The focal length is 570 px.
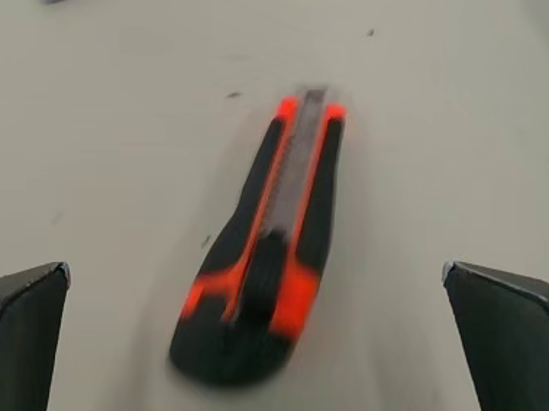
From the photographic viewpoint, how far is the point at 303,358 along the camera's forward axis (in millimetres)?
175

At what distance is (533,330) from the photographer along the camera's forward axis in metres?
0.08

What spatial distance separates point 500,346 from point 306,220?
0.360ft

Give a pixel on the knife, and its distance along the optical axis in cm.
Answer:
[262, 251], 18.1 cm

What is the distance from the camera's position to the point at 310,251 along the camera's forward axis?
0.19 meters

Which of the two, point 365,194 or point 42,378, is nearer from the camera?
point 42,378

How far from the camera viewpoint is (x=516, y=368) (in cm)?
8.4

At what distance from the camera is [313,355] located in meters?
0.18

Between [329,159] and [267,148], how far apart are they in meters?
0.02

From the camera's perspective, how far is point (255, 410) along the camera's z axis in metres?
0.16

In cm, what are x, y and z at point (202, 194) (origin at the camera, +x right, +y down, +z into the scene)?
(-2.8, -0.4, 21.9)

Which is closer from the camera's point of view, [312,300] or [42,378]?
[42,378]

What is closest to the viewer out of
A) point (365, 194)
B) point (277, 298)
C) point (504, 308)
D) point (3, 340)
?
point (3, 340)

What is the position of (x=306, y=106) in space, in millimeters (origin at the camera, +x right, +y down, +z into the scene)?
(13, -41, 246)

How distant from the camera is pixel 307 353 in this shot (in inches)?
6.94

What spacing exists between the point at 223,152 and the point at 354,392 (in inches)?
4.41

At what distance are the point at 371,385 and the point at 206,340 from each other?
51 millimetres

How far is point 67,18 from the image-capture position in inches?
12.29
